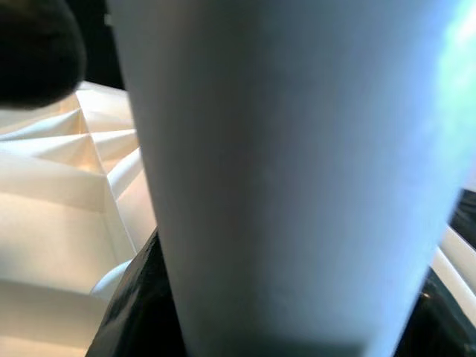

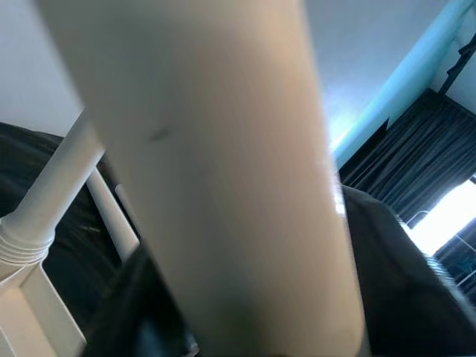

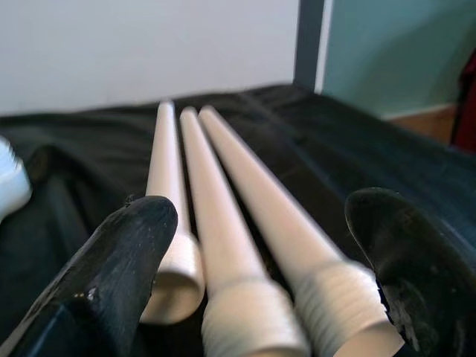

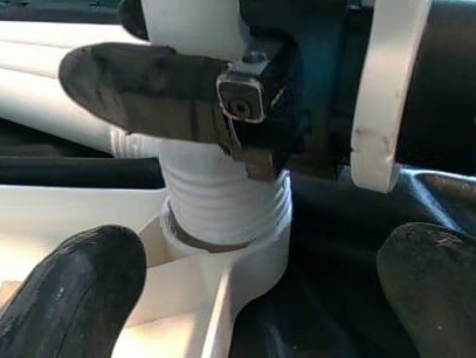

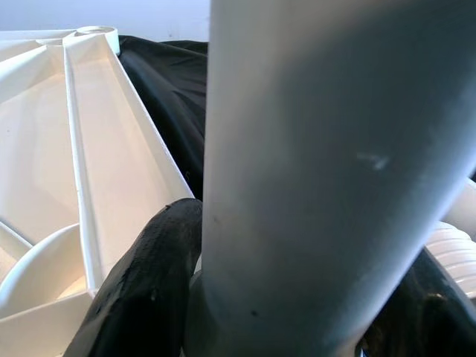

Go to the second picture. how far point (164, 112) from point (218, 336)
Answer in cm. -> Approximately 4.5 centimeters
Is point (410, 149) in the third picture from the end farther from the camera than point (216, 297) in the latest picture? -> Yep
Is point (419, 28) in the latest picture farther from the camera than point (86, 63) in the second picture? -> Nope
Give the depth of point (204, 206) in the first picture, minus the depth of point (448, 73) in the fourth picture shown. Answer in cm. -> -5.0 centimeters
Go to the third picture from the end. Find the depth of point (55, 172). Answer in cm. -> Approximately 29.2 centimeters
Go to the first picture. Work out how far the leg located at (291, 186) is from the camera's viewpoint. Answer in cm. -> Approximately 4.9 centimeters
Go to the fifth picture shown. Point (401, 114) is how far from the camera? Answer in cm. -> Approximately 4.3 centimeters
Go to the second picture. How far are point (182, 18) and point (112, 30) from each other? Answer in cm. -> Approximately 1.4 centimeters
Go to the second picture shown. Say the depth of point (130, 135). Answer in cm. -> Approximately 6.2 centimeters
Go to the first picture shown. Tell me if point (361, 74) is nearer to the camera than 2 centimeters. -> Nope
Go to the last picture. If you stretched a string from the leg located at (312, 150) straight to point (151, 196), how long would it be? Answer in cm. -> Approximately 9.5 centimeters
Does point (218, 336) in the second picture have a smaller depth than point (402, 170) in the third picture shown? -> Yep
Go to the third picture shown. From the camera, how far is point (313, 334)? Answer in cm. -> Approximately 10.8 centimeters
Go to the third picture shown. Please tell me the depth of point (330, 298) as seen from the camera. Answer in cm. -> Approximately 11.3 centimeters
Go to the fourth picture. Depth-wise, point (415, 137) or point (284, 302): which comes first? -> Point (415, 137)
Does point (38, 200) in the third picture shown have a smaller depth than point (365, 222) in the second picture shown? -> Nope
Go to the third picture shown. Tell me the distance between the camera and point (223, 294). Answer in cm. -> Approximately 12.5 centimeters
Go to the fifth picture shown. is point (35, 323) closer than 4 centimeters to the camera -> Nope
